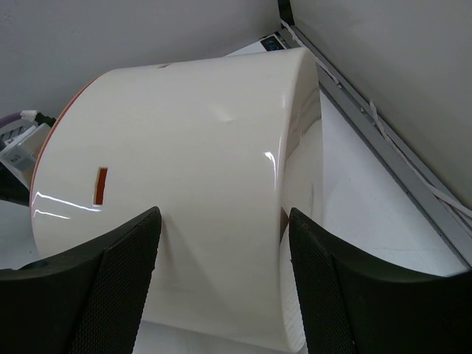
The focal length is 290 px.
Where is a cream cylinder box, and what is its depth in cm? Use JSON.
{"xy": [184, 133], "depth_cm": 15.4}
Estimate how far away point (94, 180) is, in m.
0.162
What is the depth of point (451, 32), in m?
0.266
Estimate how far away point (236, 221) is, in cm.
13.6
